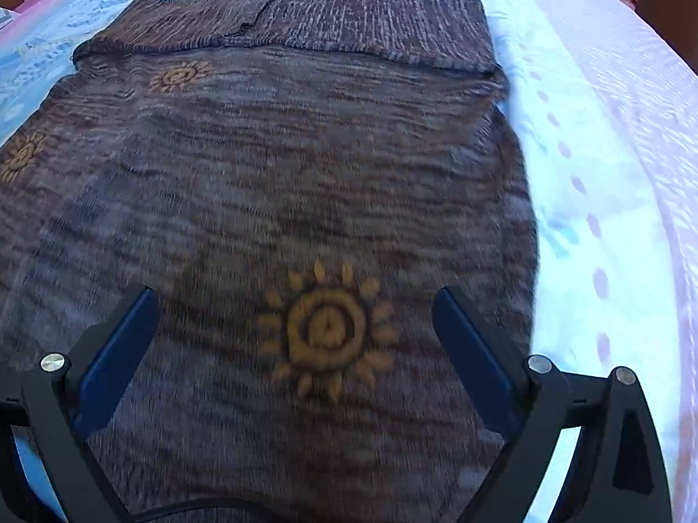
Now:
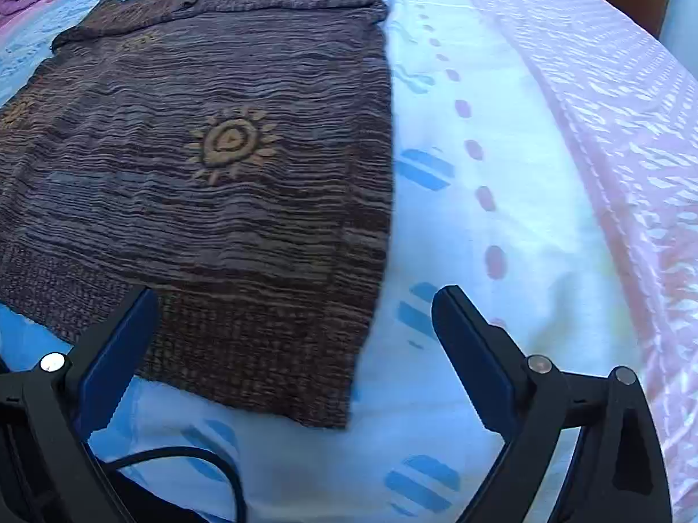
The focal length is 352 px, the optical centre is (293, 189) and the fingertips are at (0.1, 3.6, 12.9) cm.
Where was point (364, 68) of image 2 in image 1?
[505, 213]
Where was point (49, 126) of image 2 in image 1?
[58, 211]
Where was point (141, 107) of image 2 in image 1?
[187, 222]
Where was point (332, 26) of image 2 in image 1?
[447, 105]
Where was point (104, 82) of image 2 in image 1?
[133, 150]
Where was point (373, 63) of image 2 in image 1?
[516, 207]
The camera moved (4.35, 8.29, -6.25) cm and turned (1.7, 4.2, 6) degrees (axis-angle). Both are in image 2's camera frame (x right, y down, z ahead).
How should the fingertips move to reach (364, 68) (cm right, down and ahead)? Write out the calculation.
Match in image 1: (505, 213)
Lens distortion: large, but it has little effect on this depth
With the camera's turn undone = (505, 213) rotated by (-1.7, -4.2, -6) degrees = (473, 202)
Disparity in y = 202 − 68 = 134 px
Pixels from centre = 202 − 189 = 13 px
Depth = (focal length × move down − pixels from centre × move ahead) / disparity = (352 × 8.29 − 13 × (-6.25)) / 134 = (2918.08 − (-81.25)) / 134 = 2999.33 / 134 = 22.4 cm
Right of the camera ≈ 4.8 cm
Down from the camera ≈ -8.2 cm
Offset = (right, down, depth) − fingertips = (4.8, -8.2, 22.4) − (0.1, 3.6, 12.9) = (4.7, -11.8, 9.5) cm
Between the fingers? no
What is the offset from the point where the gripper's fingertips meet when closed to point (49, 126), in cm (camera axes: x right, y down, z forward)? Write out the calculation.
Match in image 1: (58, 211)
Lens distortion: too large to triangulate
Depth by eye ≈ 22.3 cm
Right of the camera ≈ -19.0 cm
Down from the camera ≈ -5.0 cm
Offset = (right, down, depth) − fingertips = (-19.0, -5.0, 22.3) − (0.1, 3.6, 12.9) = (-19.1, -8.6, 9.4) cm
Between the fingers? no
